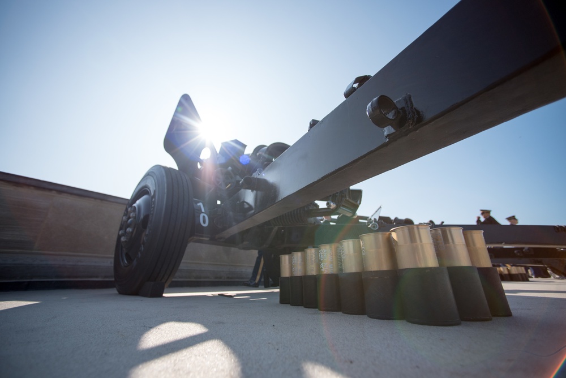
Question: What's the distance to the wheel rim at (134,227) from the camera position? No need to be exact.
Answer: 82 in

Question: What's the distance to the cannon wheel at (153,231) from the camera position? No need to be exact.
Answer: 73 in

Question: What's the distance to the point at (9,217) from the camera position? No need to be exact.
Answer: 112 in

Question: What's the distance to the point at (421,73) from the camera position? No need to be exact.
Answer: 35 in

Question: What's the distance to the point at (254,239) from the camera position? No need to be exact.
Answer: 105 in

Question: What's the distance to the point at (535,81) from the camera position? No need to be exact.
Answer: 29 in

